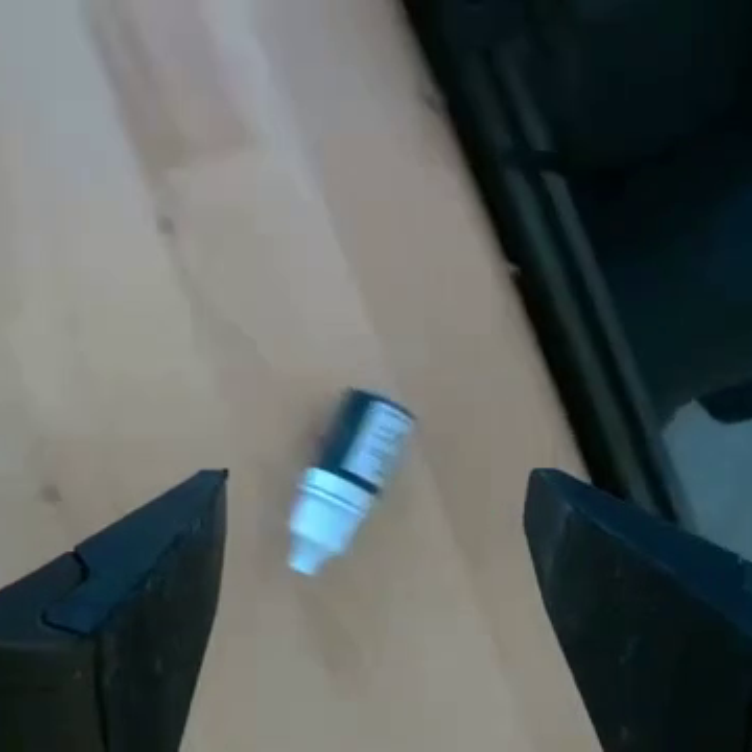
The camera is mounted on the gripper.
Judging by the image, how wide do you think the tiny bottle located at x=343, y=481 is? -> 1.8 cm
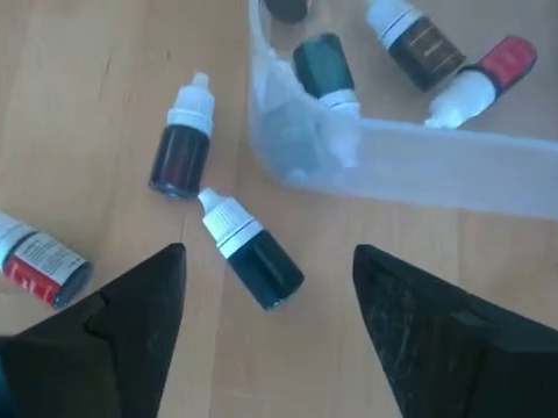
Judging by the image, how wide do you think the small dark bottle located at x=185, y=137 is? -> 1.7 cm
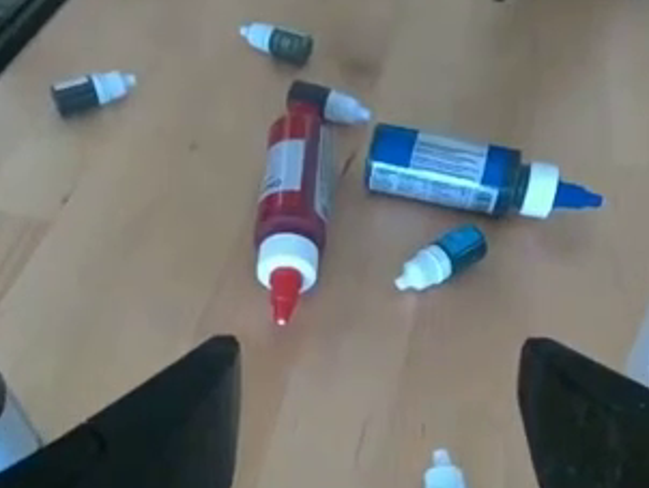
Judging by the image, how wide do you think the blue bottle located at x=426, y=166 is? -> 3.3 cm
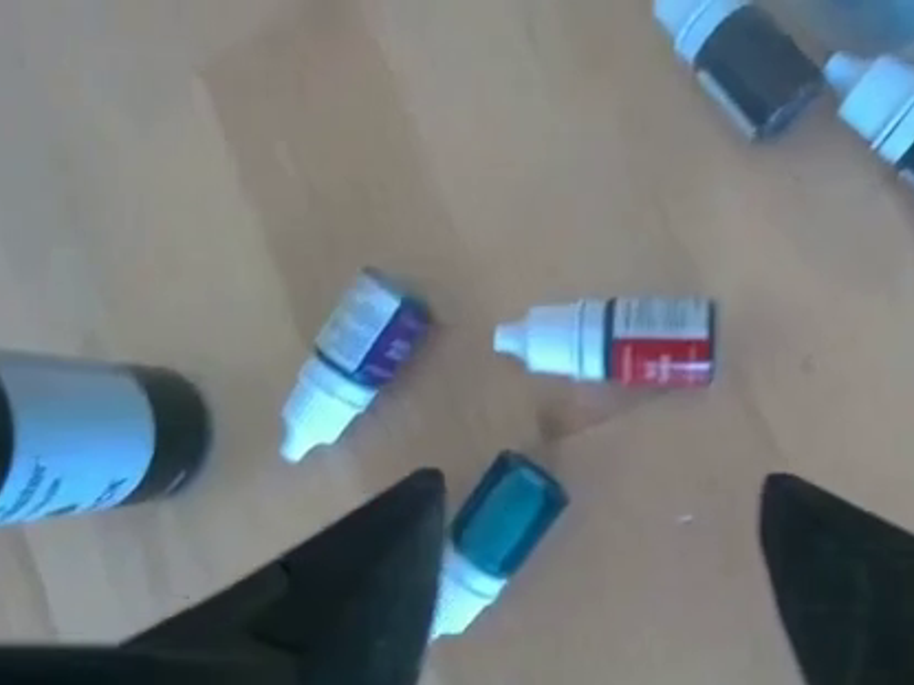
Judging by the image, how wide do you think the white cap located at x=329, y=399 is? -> 1.4 cm
